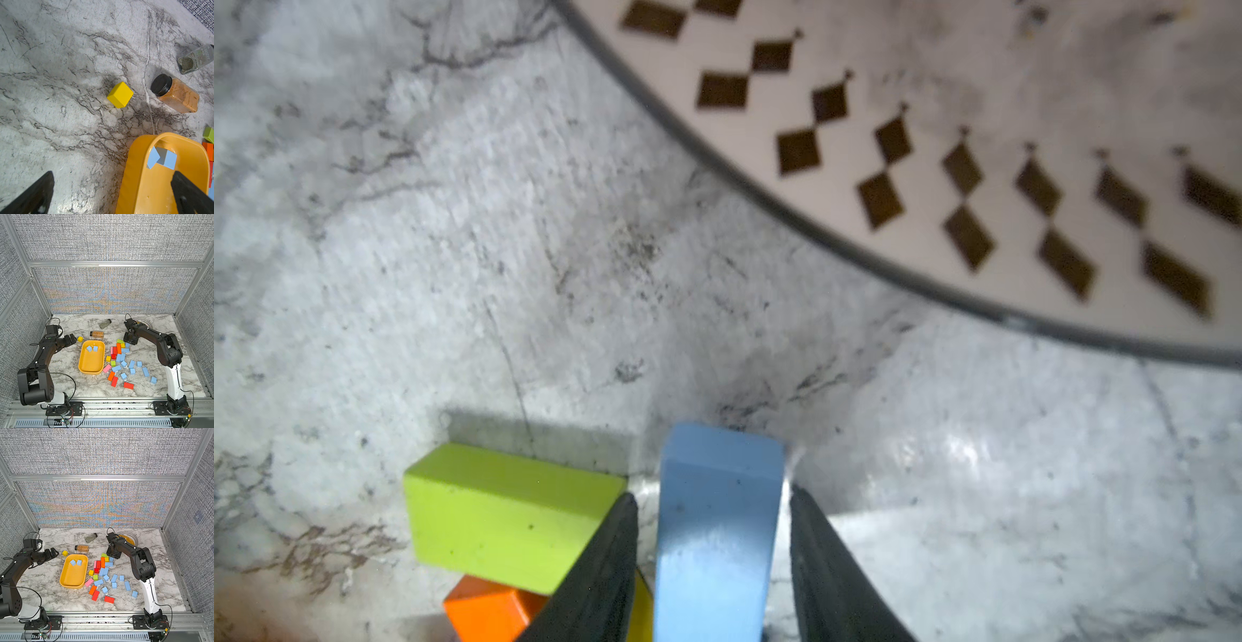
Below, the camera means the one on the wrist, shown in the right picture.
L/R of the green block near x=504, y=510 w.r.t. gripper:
Left
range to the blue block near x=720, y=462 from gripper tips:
2.4 centimetres
